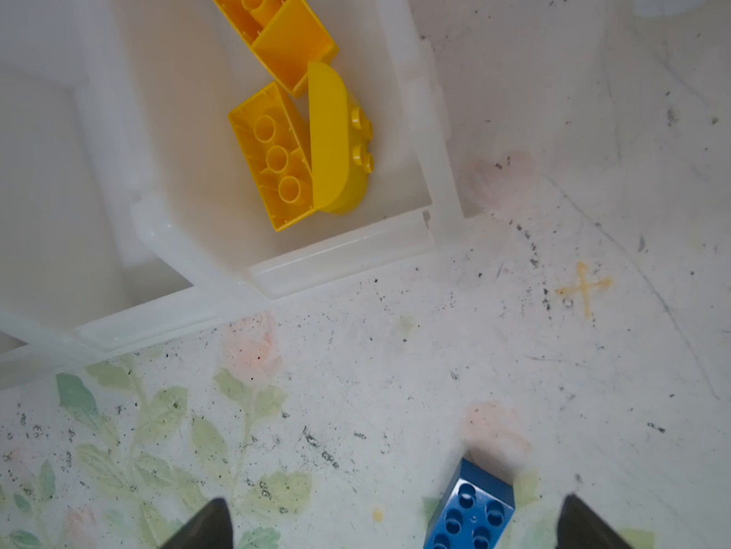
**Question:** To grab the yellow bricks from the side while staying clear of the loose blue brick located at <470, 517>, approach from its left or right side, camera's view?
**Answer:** Left

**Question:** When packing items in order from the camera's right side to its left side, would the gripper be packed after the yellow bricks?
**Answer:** No

